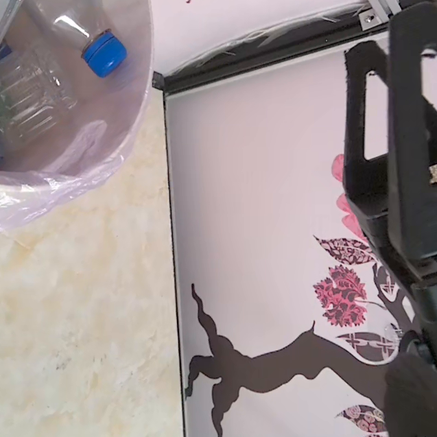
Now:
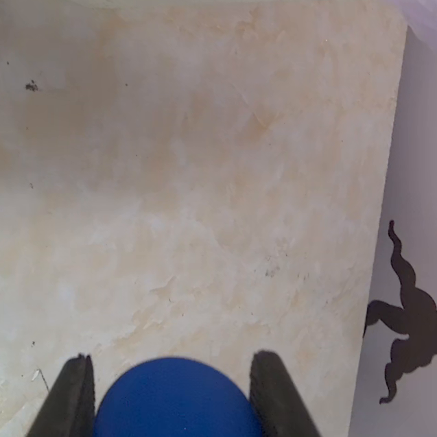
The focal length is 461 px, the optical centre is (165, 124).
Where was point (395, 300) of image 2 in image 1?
[207, 351]
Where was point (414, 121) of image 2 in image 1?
[188, 200]
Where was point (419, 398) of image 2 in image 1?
[240, 430]
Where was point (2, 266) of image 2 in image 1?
out of view
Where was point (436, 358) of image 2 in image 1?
[241, 390]
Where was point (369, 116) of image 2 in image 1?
[141, 209]
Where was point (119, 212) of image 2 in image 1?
out of view
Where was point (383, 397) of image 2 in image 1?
out of view
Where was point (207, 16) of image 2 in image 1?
out of view
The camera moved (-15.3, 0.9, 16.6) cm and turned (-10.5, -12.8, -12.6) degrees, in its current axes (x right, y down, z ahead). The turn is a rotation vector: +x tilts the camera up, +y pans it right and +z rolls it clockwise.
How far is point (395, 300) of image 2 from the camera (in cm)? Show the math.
Match in image 1: (207, 351)
Lens distortion: small, but non-square pixels can throw off triangulation
Estimated depth ≈ 70.1 cm
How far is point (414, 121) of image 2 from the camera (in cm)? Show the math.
Match in image 1: (188, 200)
Lens distortion: small, but non-square pixels can throw off triangulation
Estimated depth ≈ 71.5 cm
